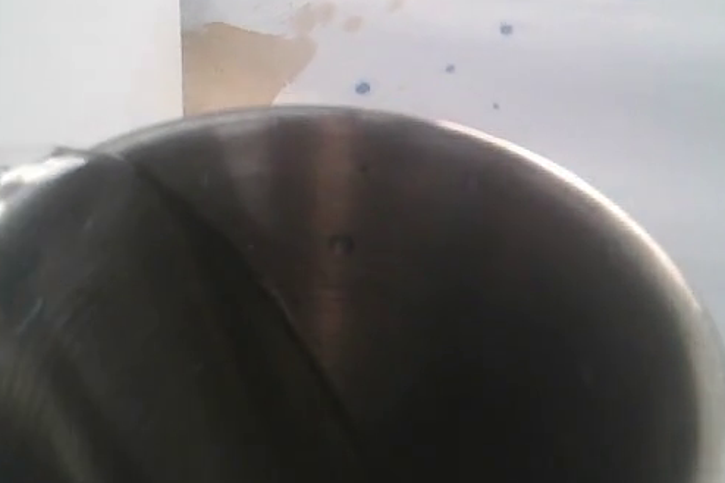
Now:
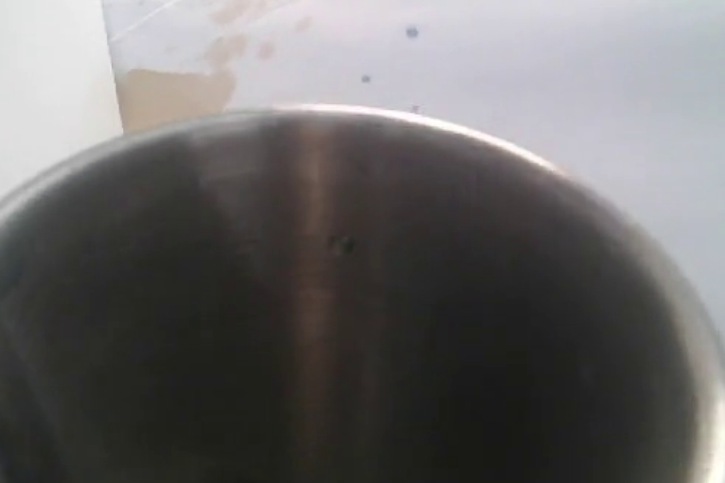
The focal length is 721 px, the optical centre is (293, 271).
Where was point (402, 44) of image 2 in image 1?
[494, 39]
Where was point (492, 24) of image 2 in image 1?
[591, 34]
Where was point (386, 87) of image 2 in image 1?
[470, 80]
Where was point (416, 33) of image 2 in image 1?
[510, 30]
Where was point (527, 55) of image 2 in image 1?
[623, 71]
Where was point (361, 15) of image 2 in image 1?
[457, 3]
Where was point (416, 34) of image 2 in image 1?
[509, 31]
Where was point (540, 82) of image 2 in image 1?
[632, 101]
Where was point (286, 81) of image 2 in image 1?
[368, 57]
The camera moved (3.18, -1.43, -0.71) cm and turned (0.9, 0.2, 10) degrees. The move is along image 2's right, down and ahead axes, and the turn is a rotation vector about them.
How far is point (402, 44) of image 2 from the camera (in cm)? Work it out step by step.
In image 1: (494, 39)
Lens distortion: small
Without the rotation = (494, 39) rotated by (-0.9, -0.2, -10) degrees = (448, 21)
Shift in x = 448 - 402 = 46 px
Pixels from centre = 448 - 293 = 155 px
Depth = (focal length * move right - pixels from centre * move ahead) / shift = (721 * 3.18 - 155 * (-0.71)) / 46 = (2292.78 - (-110.05)) / 46 = 2402.83 / 46 = 52.2 cm
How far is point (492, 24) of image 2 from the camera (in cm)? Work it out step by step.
In image 1: (591, 34)
Lens distortion: small
Without the rotation = (591, 34) rotated by (-0.9, -0.2, -10) degrees = (542, -1)
Shift in x = 542 - 492 = 50 px
Pixels from centre = 542 - 293 = 249 px
Depth = (focal length * move right - pixels from centre * move ahead) / shift = (721 * 3.18 - 249 * (-0.71)) / 50 = (2292.78 - (-176.79)) / 50 = 2469.57 / 50 = 49.4 cm
